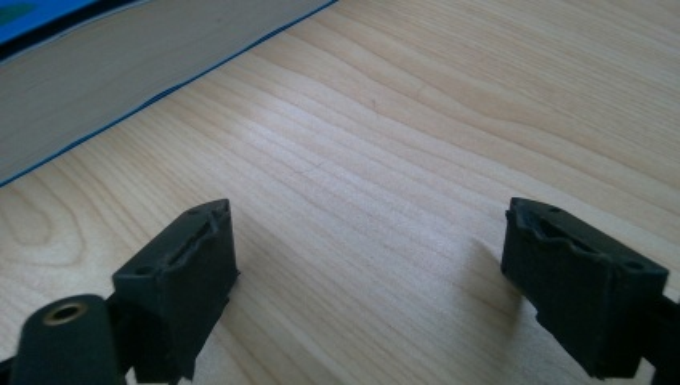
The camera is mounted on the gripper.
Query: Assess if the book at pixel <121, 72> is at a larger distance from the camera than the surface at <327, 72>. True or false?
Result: False.
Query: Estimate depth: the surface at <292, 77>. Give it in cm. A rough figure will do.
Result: Around 14 centimetres.
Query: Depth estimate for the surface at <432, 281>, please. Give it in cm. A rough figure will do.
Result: Around 10 centimetres.
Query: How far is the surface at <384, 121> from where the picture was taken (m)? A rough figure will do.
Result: Around 0.13 metres.
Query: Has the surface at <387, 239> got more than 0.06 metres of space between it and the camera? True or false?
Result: True.
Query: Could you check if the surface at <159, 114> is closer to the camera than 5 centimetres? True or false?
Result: False.
